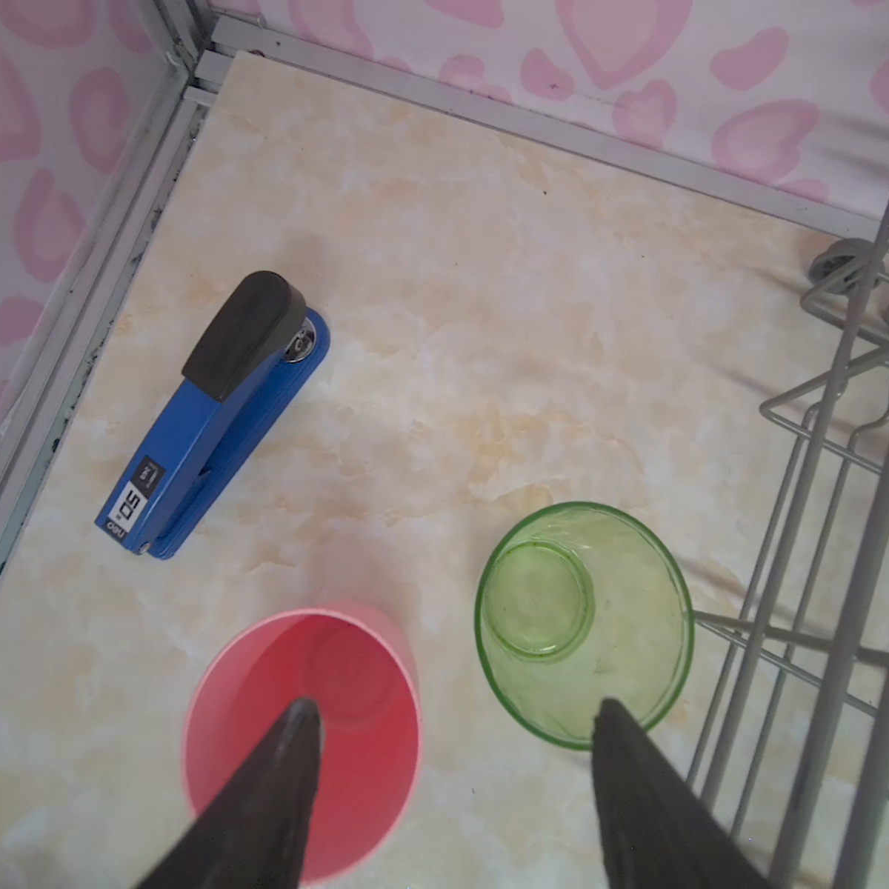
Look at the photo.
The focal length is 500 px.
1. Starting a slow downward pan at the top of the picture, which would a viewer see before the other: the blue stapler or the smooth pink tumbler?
the blue stapler
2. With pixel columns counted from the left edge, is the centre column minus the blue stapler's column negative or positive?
positive
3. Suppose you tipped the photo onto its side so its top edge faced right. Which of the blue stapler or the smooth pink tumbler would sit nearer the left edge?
the smooth pink tumbler
